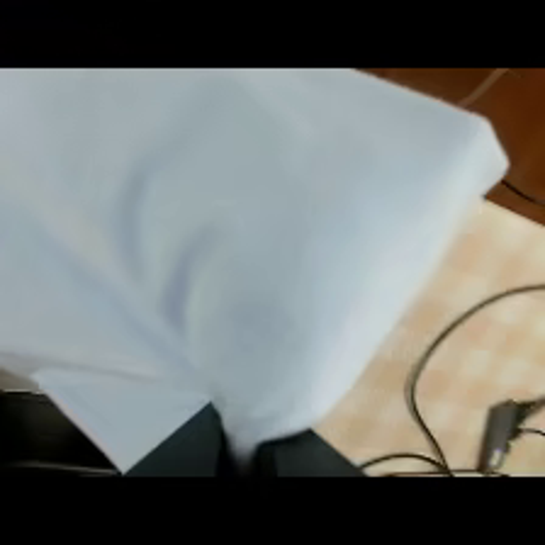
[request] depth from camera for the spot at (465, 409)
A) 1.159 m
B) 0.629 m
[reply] B
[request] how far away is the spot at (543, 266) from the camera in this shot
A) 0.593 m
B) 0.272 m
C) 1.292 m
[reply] A
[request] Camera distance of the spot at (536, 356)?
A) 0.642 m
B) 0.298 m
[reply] A
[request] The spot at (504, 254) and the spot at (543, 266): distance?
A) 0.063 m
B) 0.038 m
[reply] A
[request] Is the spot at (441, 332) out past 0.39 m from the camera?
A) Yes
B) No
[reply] A
